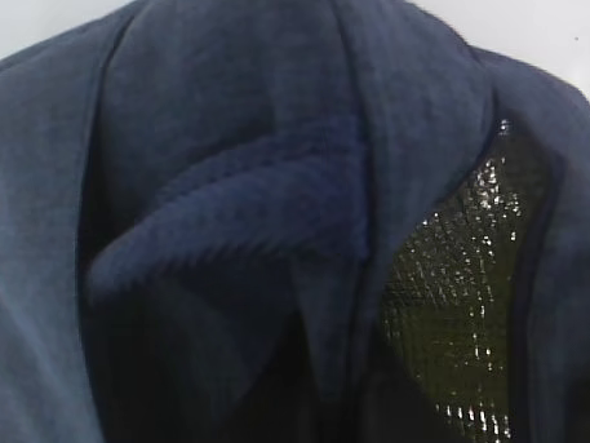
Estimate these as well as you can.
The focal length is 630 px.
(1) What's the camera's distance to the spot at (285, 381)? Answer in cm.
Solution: 9.2 centimetres
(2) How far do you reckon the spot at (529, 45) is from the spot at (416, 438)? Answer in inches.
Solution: 14.1 inches
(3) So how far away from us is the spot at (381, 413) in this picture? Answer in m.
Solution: 0.083 metres
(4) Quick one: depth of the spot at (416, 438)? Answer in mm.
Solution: 78 millimetres
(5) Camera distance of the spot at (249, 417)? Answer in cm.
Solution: 8.3 centimetres
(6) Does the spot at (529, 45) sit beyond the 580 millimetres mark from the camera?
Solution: no
